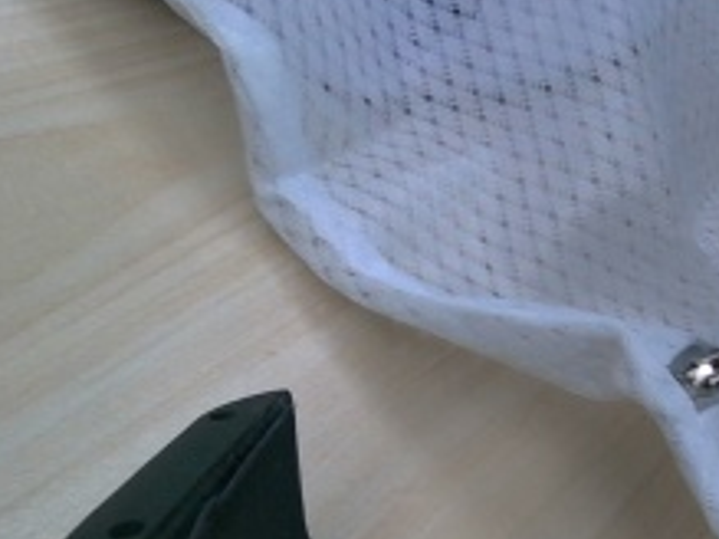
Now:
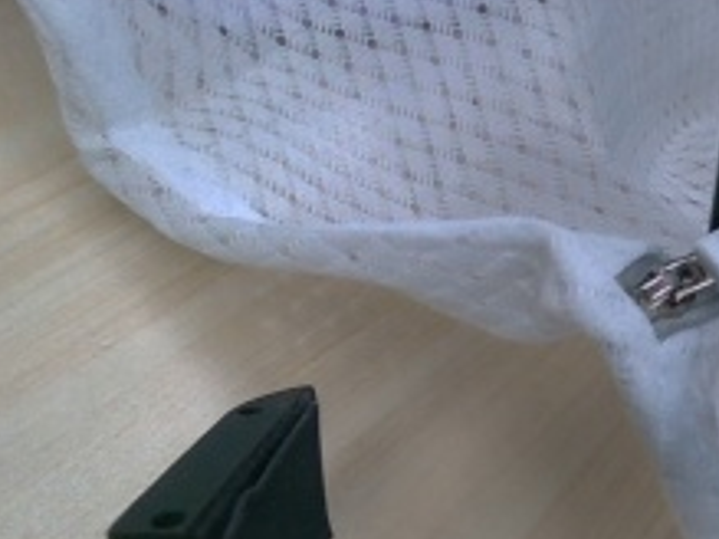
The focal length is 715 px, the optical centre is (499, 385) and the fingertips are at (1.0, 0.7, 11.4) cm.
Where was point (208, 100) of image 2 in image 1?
[351, 157]
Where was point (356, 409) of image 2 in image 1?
[466, 413]
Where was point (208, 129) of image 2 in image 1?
[352, 185]
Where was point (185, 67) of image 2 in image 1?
[337, 130]
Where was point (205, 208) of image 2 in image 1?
[352, 262]
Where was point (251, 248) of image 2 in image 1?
[388, 305]
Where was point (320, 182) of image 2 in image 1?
[435, 231]
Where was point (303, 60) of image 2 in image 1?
[424, 125]
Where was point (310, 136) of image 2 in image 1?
[430, 189]
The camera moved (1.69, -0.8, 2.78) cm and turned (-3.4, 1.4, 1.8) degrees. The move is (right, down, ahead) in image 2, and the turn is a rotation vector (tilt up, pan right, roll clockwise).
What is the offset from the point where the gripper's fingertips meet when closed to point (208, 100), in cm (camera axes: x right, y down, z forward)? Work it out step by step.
Match in image 1: (351, 157)
Lens distortion: small
Corrected for the turn = (351, 157) rotated by (3.4, -1.4, -1.8) degrees = (321, 113)
Disparity in x = 321 - 208 = 113 px
Pixels from centre = 321 - 499 = -178 px
Depth = (focal length * move right - pixels from centre * move ahead) / disparity = (715 * 1.69 - (-178) * 2.78) / 113 = (1208.35 - (-494.84)) / 113 = 1703.19 / 113 = 15.1 cm
Right of the camera = (x - centre x) * depth / focal length = (208 - 499) * 15.1 / 715 = -6.1 cm
Down from the camera = (y - centre y) * depth / focal length = (100 - 385) * 15.1 / 715 = -6.0 cm
Offset = (right, down, depth) - fingertips = (-6.1, -6.0, 15.1) - (1.0, 0.7, 11.4) = (-7.1, -6.7, 3.7) cm
Would the fingertips close on that exact spot? no
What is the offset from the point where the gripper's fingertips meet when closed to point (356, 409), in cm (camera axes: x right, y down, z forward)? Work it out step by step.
Match in image 1: (466, 413)
Lens distortion: small
Corrected for the turn = (466, 413) rotated by (3.4, -1.4, -1.8) degrees = (449, 372)
Disparity in x = 449 - 356 = 93 px
Pixels from centre = 449 - 499 = -50 px
Depth = (focal length * move right - pixels from centre * move ahead) / disparity = (715 * 1.69 - (-50) * 2.78) / 93 = (1208.35 - (-139)) / 93 = 1347.35 / 93 = 14.5 cm
Right of the camera = (x - centre x) * depth / focal length = (356 - 499) * 14.5 / 715 = -2.9 cm
Down from the camera = (y - centre y) * depth / focal length = (409 - 385) * 14.5 / 715 = 0.5 cm
Offset = (right, down, depth) - fingertips = (-2.9, 0.5, 14.5) - (1.0, 0.7, 11.4) = (-3.9, -0.2, 3.1) cm
Would the fingertips close on that exact spot? no
